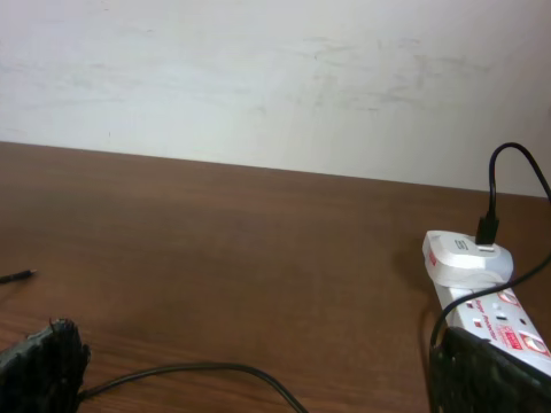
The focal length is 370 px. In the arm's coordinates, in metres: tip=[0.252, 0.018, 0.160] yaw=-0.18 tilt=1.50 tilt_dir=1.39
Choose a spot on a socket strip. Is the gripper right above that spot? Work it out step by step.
Socket strip: pixel (496, 316)
Going straight down, the gripper lands: below the picture
Offset right in the picture ≈ 0.200 m
Offset up in the picture ≈ 0.164 m
Picture right, in the arm's axes = (cos(yaw), sin(yaw)) = (cos(-0.18), sin(-0.18)) = (0.984, -0.179)
Picture up, in the arm's axes = (-sin(yaw), cos(yaw)) = (0.179, 0.984)
Move = offset right × picture right + offset up × picture up = 0.200 × (0.984, -0.179) + 0.164 × (0.179, 0.984) = (0.226, 0.126) m
Goal = tip + move = (0.252, 0.018) + (0.226, 0.126) = (0.478, 0.144) m
Length of the move = √(0.226² + 0.126²) = 0.259 m
Lined up (within 0.02 m)? 0.259 ≥ 0.02, so no
